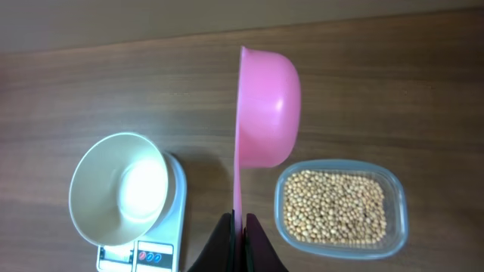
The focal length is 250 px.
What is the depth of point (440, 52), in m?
0.41
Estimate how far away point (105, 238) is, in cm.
35.9
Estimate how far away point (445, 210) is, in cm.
34.9
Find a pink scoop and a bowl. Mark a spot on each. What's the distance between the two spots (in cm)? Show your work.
Pink scoop: pixel (269, 87), depth ≈ 9.8 cm
Bowl: pixel (370, 251), depth ≈ 29.8 cm
Offset in the image plane ≈ 22.0 cm
Depth offset = 29.8 − 9.8 = 20.0 cm
Straight-line distance = √(offset in the image plane² + depth offset²) = √(22.0² + 20.0²) = 29.7 cm
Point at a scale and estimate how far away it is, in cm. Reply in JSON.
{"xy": [150, 254], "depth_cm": 40.5}
